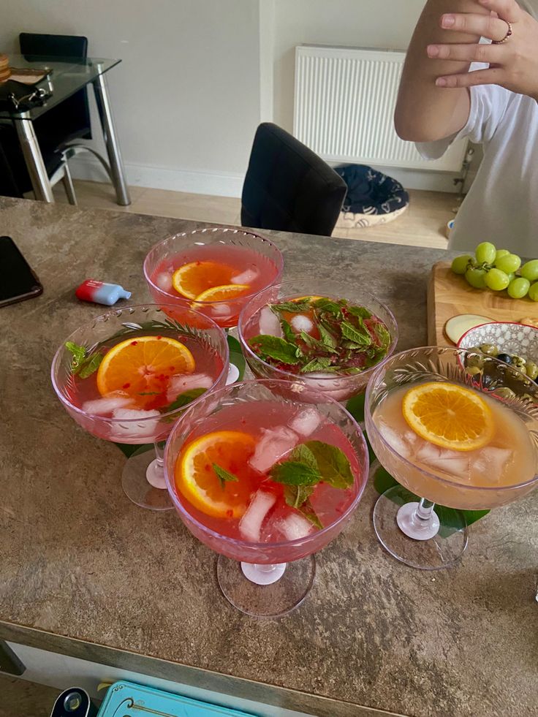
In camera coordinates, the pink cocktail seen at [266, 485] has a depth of 47.5 cm.
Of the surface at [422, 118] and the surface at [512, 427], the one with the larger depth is the surface at [422, 118].
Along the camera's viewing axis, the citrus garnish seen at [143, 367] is 55.4 cm out.
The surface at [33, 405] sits 61.6 cm from the camera.
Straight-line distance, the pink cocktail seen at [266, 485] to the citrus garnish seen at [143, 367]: 13.6 cm.
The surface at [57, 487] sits 55.8 cm from the camera.
